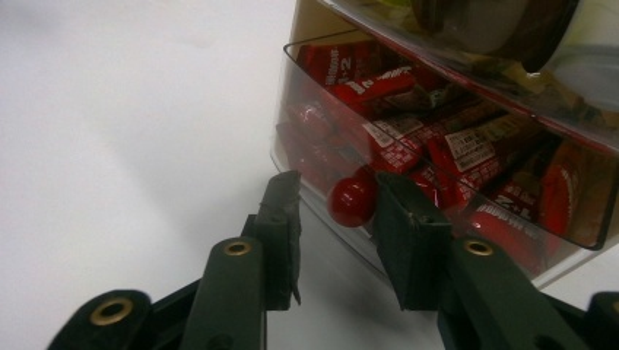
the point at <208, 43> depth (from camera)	0.28 metres
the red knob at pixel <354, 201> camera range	0.09 metres
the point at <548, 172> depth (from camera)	0.10 metres
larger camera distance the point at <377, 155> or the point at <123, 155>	the point at <123, 155>
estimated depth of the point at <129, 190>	0.16 metres
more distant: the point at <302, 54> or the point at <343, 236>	the point at <343, 236>
